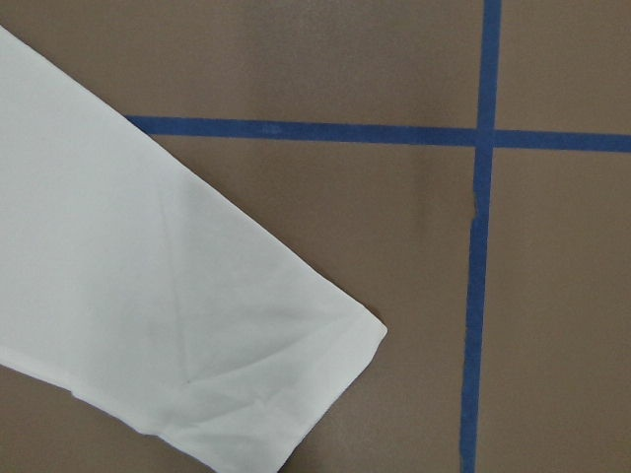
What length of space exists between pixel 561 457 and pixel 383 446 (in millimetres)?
106

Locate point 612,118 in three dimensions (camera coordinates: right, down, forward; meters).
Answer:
(0.168, -0.066, 0.258)

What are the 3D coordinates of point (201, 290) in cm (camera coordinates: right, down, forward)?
(-6.6, 3.2, 26.3)

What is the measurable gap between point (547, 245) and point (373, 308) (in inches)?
4.20

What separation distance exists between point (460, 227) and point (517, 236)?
33 mm

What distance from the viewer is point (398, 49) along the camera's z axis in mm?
256

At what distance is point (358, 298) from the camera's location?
10.40 inches

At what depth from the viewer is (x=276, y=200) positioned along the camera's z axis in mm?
261

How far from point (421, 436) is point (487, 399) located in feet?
0.145

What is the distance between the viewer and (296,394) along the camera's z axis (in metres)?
0.262

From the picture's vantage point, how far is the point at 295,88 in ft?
0.845

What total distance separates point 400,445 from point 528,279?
0.403ft

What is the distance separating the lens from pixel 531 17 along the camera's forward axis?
0.255 m

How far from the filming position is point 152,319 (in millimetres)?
264

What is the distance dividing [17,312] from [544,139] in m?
0.319

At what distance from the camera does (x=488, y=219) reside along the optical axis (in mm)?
261

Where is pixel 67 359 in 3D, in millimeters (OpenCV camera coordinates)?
(-145, 72, 265)

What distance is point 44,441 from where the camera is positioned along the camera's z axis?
10.51 inches
